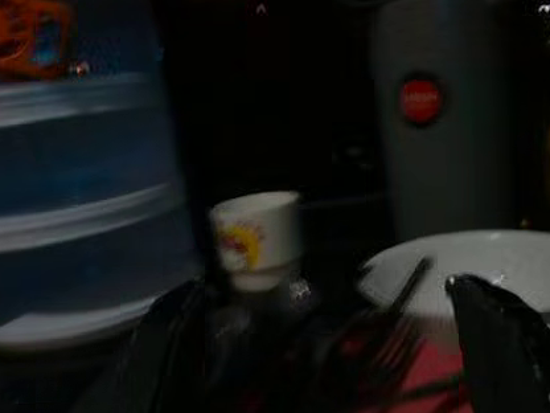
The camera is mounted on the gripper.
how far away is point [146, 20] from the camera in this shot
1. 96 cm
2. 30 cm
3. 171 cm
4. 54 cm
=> 4
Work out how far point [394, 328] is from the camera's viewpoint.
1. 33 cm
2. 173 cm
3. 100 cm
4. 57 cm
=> 1
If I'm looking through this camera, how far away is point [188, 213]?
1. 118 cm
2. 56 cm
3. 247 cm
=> 2
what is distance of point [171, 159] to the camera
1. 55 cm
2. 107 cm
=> 1
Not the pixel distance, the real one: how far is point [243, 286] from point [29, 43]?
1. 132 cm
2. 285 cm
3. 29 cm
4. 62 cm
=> 3
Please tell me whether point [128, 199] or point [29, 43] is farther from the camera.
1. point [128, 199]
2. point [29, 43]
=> 1
